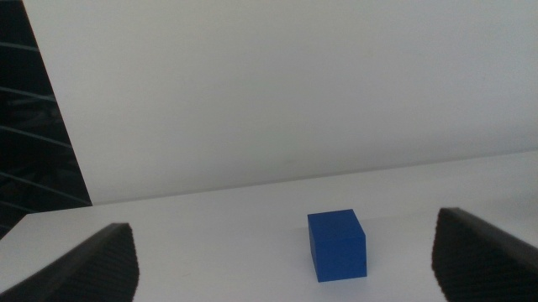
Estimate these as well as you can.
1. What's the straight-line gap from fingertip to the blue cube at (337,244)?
26.6 centimeters
